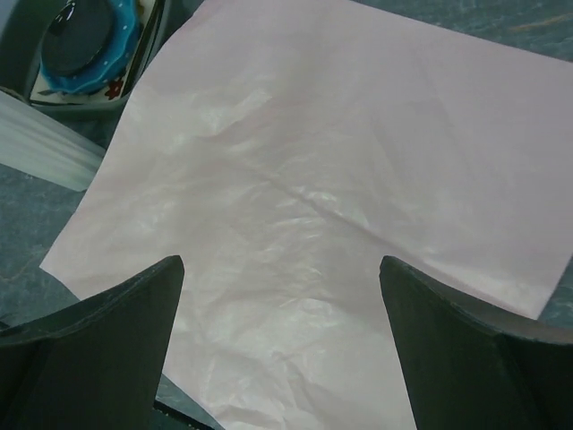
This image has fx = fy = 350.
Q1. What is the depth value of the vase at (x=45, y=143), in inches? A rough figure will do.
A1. Its depth is about 18in.

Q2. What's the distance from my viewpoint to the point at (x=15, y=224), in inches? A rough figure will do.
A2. Looks like 23in.

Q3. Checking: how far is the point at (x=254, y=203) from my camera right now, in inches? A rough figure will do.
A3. Its depth is about 18in.

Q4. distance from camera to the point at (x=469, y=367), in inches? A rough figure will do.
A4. Close to 3in.

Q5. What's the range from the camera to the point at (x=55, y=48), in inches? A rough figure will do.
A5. I'd estimate 22in.

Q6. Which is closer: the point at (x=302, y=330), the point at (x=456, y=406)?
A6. The point at (x=456, y=406), by the look of it.

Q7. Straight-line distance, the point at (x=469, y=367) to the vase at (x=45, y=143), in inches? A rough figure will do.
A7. Approximately 21in.

